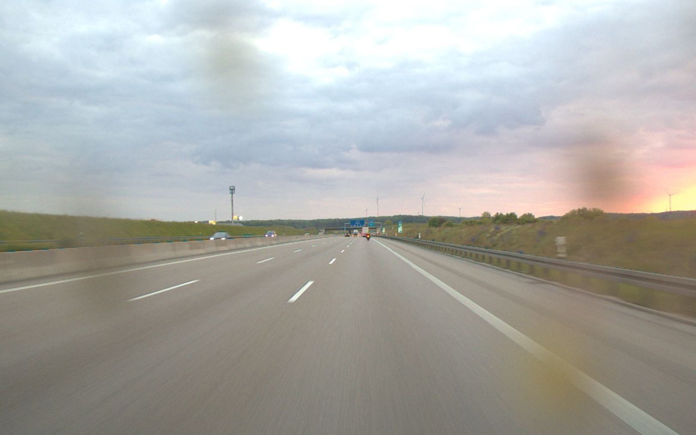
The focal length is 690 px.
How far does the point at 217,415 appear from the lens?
579 cm

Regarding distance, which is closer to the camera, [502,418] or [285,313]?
[502,418]

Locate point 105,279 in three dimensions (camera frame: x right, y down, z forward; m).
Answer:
(-7.57, 1.84, 21.93)

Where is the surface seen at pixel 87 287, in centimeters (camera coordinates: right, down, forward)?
(-695, 178, 1877)

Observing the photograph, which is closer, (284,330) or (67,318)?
(284,330)

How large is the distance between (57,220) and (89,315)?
7426 centimetres

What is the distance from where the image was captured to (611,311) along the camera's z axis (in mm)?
13245

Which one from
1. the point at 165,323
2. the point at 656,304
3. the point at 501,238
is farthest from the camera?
the point at 501,238

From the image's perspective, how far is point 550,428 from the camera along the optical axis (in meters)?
5.39

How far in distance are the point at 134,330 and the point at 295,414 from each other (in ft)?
19.1

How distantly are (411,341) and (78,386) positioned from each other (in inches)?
176

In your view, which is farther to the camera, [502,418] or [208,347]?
[208,347]

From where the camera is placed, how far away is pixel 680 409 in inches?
233

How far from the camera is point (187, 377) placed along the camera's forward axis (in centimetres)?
730

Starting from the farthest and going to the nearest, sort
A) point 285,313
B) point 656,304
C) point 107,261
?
point 107,261, point 656,304, point 285,313

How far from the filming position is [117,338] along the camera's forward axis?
9.90 m

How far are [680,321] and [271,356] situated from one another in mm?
7449

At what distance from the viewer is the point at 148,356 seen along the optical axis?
8523 millimetres

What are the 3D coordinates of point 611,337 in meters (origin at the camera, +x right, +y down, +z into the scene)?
(3.86, 1.68, 9.95)

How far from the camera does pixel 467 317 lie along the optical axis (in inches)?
491

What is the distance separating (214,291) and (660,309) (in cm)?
1046

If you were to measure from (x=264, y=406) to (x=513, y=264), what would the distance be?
78.3ft

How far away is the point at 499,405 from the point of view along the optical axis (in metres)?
6.09
